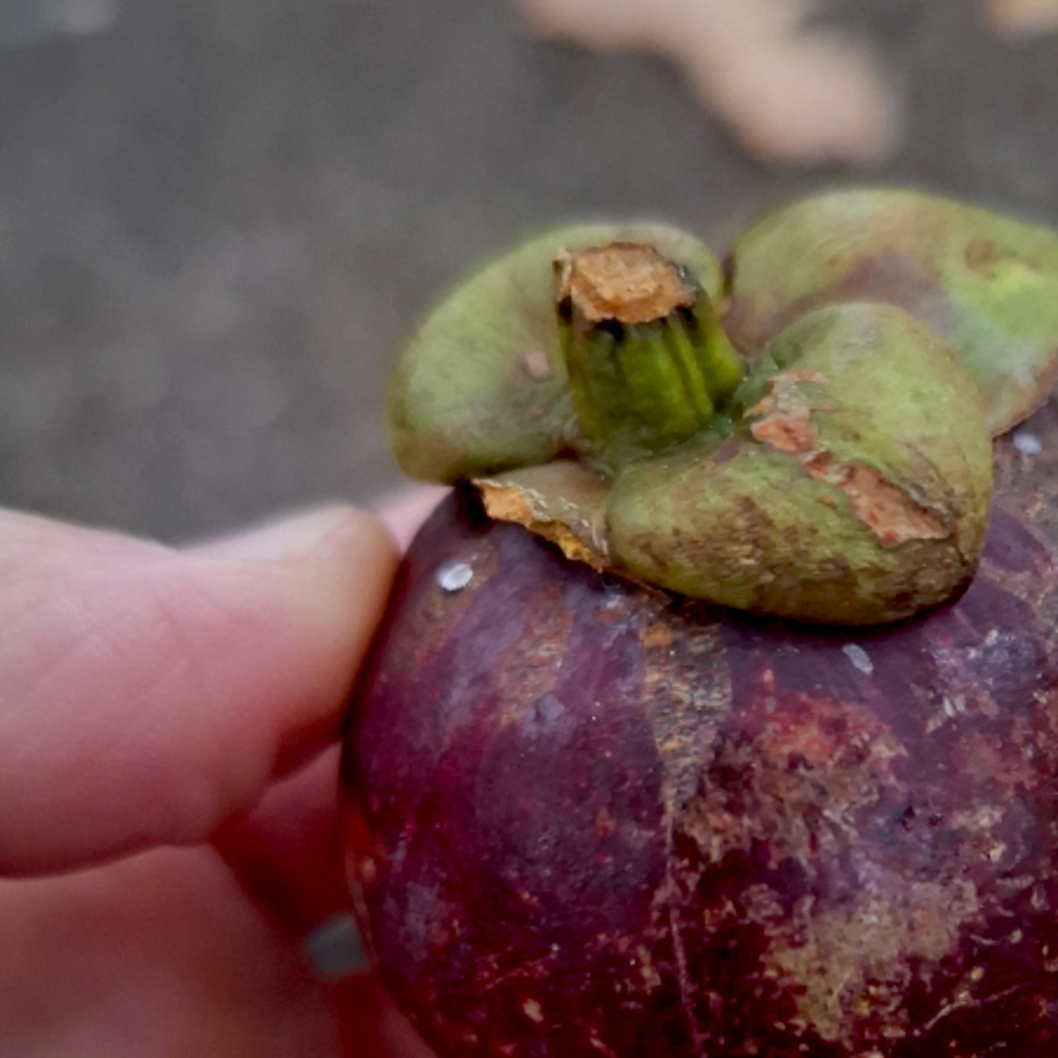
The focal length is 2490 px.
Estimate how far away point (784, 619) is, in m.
0.160
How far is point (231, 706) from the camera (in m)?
0.186
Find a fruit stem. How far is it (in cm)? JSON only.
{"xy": [640, 351], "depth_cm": 16.2}
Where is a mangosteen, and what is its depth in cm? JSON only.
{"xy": [781, 699], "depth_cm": 15.7}
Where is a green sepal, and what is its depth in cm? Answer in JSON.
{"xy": [932, 280], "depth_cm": 17.2}
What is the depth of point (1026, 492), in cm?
16.6
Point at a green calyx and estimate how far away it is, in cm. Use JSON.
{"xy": [751, 396], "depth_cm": 16.5}
